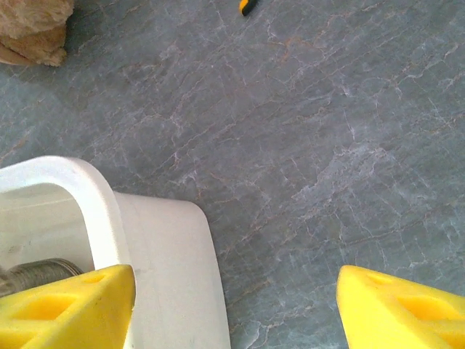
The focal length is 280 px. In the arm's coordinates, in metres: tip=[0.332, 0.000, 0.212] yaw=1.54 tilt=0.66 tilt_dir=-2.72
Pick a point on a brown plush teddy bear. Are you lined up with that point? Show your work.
Brown plush teddy bear: pixel (33, 25)
Where the gripper would land if lowered vertically: (300, 232)
Gap right in the picture ~ -0.251 m
Gap up in the picture ~ 0.208 m
Picture right, in the arm's axes = (cos(yaw), sin(yaw)) = (cos(1.54), sin(1.54)) = (0.031, 1.000)
Picture up, in the arm's axes = (-sin(yaw), cos(yaw)) = (-1.000, 0.031)
Move = gap right * picture right + gap up * picture up = -0.251 * (0.031, 1.000) + 0.208 * (-1.000, 0.031) = (-0.216, -0.245) m
Goal = tip + move = (0.332, 0.000) + (-0.216, -0.245) = (0.116, -0.245) m
Length of the move = sqrt((-0.216)**2 + (-0.245)**2) = 0.327 m
Lined up (within 0.02 m)? 0.327 >= 0.02, so no
